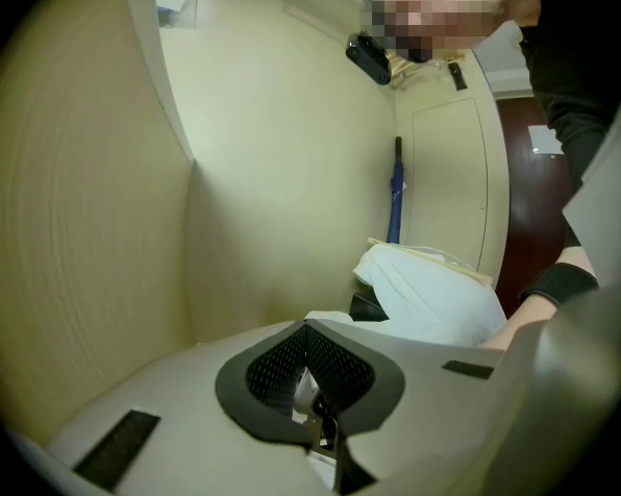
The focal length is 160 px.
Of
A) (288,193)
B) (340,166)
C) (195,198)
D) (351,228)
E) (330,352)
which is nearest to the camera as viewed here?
(330,352)

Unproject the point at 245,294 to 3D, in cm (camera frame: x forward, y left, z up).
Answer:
(47.6, 20.9, -15.1)

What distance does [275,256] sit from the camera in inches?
19.78

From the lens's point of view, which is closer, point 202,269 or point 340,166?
point 202,269

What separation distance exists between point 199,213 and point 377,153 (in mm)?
787

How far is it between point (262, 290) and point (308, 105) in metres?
0.672

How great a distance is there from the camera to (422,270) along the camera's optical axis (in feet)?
1.320

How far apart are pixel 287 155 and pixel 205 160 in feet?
0.795

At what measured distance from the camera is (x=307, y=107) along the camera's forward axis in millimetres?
443

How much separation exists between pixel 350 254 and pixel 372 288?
212 mm

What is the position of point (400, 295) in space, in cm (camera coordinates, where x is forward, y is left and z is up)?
(39.6, -24.9, -13.3)

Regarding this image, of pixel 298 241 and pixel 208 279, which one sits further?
pixel 298 241

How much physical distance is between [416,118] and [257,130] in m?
0.868

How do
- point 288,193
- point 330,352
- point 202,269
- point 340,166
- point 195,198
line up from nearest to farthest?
1. point 330,352
2. point 195,198
3. point 202,269
4. point 288,193
5. point 340,166

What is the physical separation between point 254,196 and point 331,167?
1.010 ft

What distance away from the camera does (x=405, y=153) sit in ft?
2.338

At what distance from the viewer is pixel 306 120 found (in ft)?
1.486

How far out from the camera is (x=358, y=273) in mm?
489

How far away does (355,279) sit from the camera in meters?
0.737

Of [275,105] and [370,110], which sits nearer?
[275,105]

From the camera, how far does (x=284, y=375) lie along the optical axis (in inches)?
3.09

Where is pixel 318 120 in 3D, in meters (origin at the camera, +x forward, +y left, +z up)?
(0.474, -0.031, 0.464)

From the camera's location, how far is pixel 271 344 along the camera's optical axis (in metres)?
0.074
